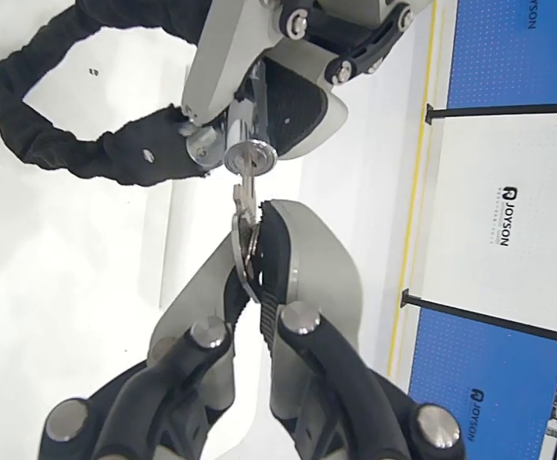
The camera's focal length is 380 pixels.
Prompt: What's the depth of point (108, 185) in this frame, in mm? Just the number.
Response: 382

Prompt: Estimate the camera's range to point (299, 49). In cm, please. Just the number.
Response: 14.7

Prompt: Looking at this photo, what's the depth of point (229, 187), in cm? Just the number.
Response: 47.5

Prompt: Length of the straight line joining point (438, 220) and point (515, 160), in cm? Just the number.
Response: 72.3

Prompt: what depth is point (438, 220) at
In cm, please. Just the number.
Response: 313.5

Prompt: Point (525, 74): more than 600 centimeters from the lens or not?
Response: No.

